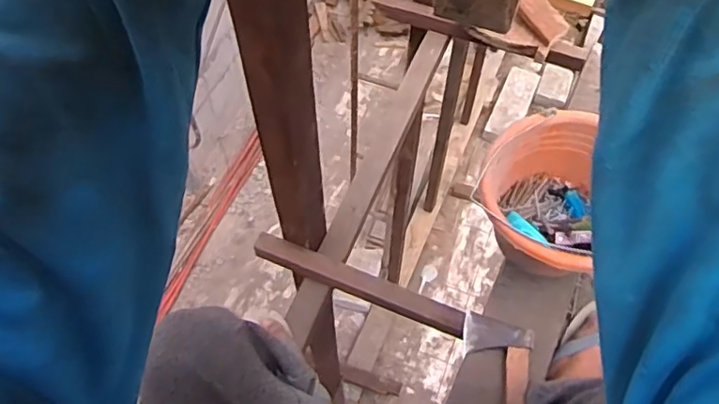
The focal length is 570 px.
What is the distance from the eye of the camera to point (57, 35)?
0.652ft

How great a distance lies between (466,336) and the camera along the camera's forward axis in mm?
828

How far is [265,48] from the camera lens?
0.586 m

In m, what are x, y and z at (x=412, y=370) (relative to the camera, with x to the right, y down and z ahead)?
(0.255, 0.810, 2.739)

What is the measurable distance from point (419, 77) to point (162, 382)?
3.026 feet

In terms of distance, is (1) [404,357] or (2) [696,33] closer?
(2) [696,33]

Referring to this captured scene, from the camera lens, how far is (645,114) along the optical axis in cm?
21.6

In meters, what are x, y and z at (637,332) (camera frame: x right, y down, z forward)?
(0.119, 0.056, 0.244)

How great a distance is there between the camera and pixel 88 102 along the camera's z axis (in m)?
0.216

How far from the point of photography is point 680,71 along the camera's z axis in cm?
20.5

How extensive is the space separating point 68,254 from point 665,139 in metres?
0.238

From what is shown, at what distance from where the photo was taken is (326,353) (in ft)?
5.534

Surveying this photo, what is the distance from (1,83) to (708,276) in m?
0.266

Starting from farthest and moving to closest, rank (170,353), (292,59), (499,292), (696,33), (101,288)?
(499,292)
(292,59)
(170,353)
(101,288)
(696,33)

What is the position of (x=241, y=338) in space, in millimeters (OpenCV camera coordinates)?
(-106, 123, 514)

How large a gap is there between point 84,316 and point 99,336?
17 mm

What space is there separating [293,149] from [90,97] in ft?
1.730

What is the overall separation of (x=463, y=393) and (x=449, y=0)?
0.586m

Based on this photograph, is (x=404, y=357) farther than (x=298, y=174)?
Yes

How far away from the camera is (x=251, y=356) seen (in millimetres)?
518

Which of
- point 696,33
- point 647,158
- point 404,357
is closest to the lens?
point 696,33

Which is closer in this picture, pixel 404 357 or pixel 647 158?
pixel 647 158

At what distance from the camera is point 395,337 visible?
284.6cm
